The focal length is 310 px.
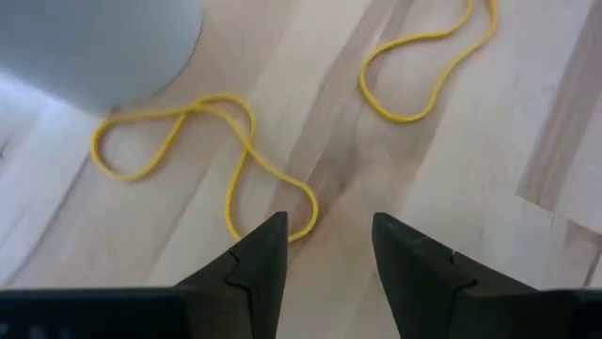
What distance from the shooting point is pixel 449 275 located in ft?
0.21

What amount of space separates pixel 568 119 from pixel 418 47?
0.258 feet

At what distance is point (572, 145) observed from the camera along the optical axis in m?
0.14

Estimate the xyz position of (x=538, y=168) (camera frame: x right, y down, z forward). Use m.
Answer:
(0.109, -0.002, 0.140)

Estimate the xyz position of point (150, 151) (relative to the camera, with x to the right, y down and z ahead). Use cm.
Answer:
(-7.3, -1.0, 14.4)

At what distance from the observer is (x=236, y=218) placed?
13.9 centimetres

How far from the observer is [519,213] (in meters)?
0.14

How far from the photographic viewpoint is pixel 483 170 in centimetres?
14.0

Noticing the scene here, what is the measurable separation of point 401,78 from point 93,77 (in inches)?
5.32

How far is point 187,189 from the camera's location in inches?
5.56

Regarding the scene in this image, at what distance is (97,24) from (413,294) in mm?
127

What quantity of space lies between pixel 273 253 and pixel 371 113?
9.3 cm

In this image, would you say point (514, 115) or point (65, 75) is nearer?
point (65, 75)

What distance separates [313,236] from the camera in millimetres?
137

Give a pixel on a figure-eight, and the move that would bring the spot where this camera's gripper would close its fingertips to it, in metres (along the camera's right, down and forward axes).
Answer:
(249, 147), offset (-0.035, -0.031, 0.034)

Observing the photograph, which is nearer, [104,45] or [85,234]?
[104,45]

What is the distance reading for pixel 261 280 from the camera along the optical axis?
0.07 metres

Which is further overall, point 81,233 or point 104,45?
point 81,233
